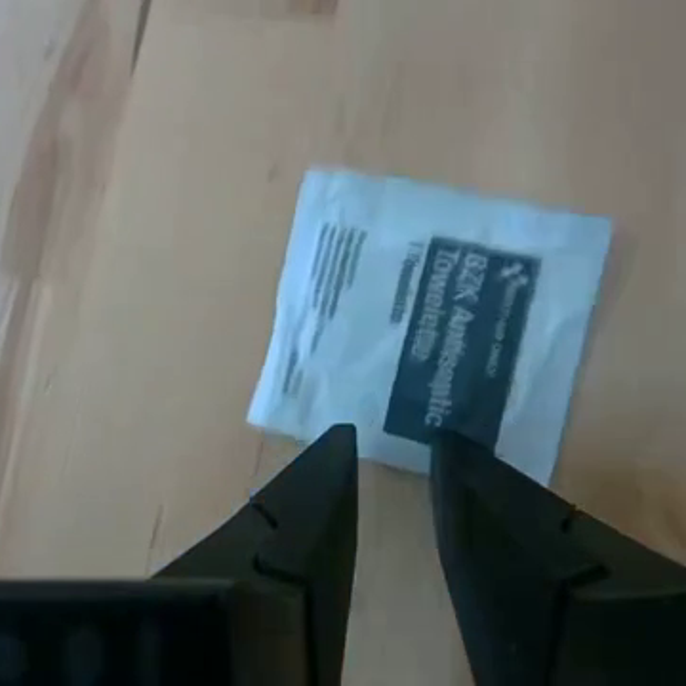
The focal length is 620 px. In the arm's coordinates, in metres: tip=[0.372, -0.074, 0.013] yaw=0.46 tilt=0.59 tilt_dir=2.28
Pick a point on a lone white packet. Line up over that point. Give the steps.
Lone white packet: at (431, 326)
Going straight down, the gripper lands at: (389, 455)
Gap right in the picture: about 0.009 m
Gap up in the picture: about 0.022 m
Picture right, in the arm's axes = (cos(yaw), sin(yaw)) = (cos(0.46), sin(0.46)) = (0.896, 0.444)
Picture up, in the arm's axes = (-sin(yaw), cos(yaw)) = (-0.444, 0.896)
Move = gap right * picture right + gap up * picture up = 0.009 * (0.896, 0.444) + 0.022 * (-0.444, 0.896) = (-0.002, 0.024) m
New position = tip + move = (0.372, -0.074) + (-0.002, 0.024) = (0.370, -0.050) m
Length of the move = sqrt((-0.002)^2 + 0.024^2) = 0.024 m
Lined up before the move (within 0.02 m)? 0.024 >= 0.02, so no
